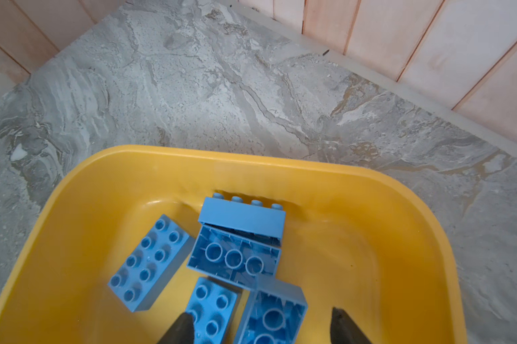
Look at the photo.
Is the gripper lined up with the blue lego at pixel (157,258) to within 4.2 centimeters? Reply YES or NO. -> NO.
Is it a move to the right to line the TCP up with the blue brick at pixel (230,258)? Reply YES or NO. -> NO.
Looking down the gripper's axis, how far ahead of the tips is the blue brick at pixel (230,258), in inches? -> 2.7 inches.
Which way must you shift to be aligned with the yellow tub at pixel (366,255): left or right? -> Right.
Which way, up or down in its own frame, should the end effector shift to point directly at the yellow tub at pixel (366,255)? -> Down.
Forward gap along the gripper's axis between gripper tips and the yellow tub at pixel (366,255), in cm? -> 7.2 centimeters.
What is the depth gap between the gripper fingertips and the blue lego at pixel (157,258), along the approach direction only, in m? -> 0.071 meters.
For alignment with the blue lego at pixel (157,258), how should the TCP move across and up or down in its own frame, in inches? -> Left: 3.0 inches and down: 1.1 inches.
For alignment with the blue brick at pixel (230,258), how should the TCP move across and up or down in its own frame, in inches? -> Left: 0.8 inches and down: 1.0 inches.
